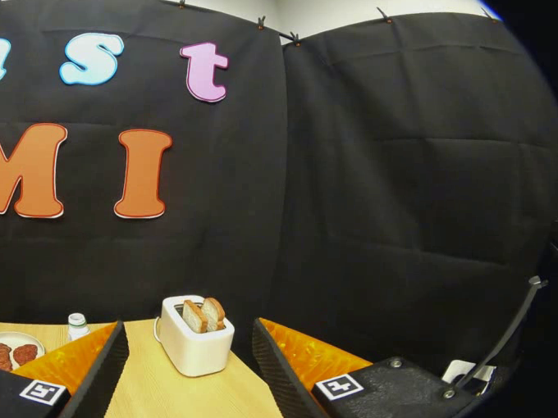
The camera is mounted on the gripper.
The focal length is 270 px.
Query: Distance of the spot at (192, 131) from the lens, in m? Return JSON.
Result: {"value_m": 0.855}
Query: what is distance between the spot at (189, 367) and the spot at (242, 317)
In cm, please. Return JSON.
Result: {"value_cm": 66.4}
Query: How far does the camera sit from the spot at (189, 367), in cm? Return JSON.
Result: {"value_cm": 51.6}
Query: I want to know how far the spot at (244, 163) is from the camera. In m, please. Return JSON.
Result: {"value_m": 1.033}
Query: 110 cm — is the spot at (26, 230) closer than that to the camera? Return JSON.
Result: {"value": true}
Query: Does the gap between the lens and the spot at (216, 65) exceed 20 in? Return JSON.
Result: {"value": true}
